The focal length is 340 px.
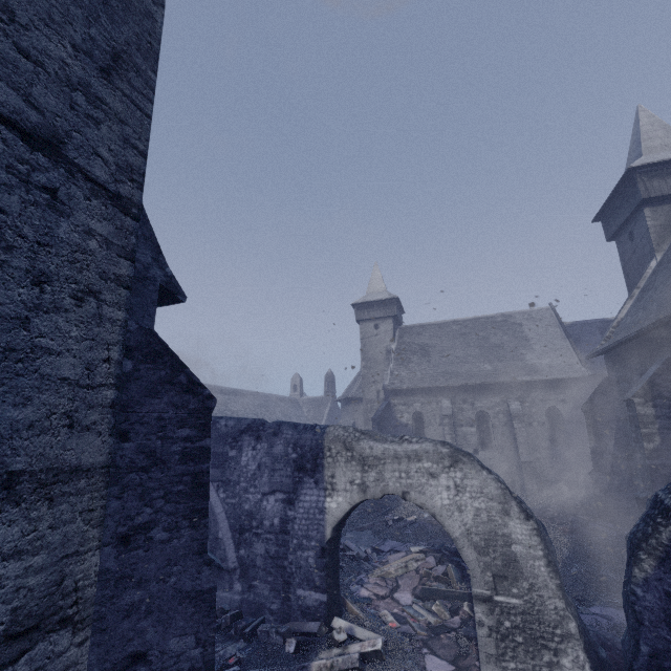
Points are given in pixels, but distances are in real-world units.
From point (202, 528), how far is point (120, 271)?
15.4 ft

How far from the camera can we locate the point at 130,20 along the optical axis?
3.52 metres

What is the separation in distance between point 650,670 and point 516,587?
174 centimetres

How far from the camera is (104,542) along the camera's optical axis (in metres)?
4.98

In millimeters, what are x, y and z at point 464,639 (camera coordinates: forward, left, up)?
(6719, -2593, -6078)

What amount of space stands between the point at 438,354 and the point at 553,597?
2209cm

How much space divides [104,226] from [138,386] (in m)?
3.50

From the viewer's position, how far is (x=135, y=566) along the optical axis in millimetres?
5102

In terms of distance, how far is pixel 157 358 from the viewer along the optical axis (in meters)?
5.92

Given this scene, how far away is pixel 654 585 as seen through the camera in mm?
4234

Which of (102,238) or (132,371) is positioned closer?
(102,238)

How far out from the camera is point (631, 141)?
1783 centimetres

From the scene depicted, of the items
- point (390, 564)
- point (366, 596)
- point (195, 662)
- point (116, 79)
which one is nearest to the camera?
point (116, 79)

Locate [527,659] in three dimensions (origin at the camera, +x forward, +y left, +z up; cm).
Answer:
(536, -308, -519)

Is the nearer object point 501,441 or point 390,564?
point 390,564

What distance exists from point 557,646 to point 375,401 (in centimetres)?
2318

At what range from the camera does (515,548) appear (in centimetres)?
577

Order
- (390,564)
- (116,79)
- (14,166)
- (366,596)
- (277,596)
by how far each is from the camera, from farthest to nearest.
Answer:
1. (390,564)
2. (366,596)
3. (277,596)
4. (116,79)
5. (14,166)

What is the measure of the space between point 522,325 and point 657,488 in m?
18.5

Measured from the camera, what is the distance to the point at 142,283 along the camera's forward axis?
6.13 meters

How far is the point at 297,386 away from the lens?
2099 inches

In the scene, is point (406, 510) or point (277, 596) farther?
point (406, 510)

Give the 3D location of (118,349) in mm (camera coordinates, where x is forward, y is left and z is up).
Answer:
(2973, 1918, -125)
